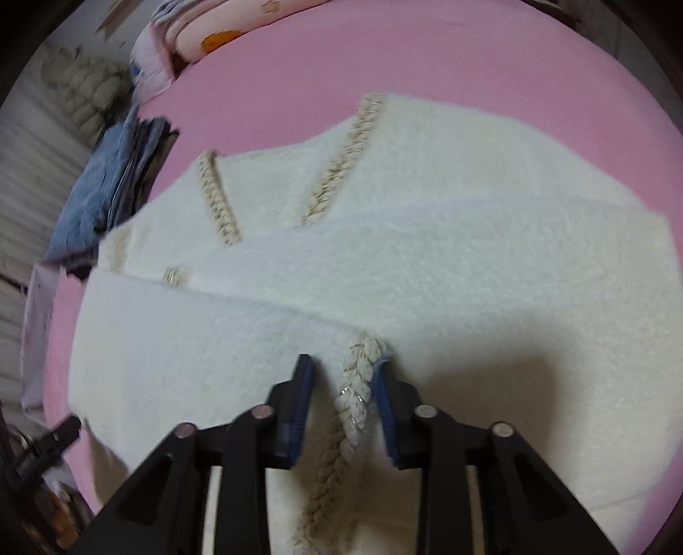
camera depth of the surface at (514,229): 11.5 cm
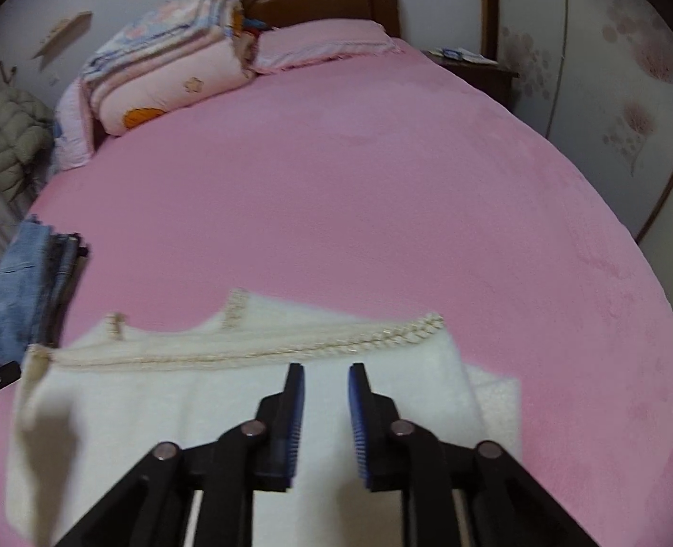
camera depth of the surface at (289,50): 93.5 cm
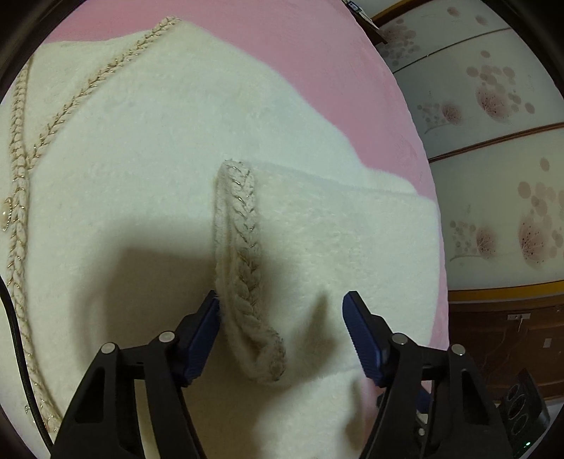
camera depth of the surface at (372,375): 6.6 cm
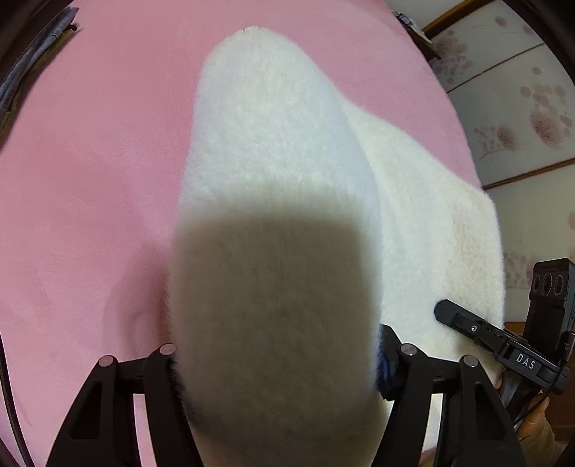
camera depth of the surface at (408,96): 33.7 cm
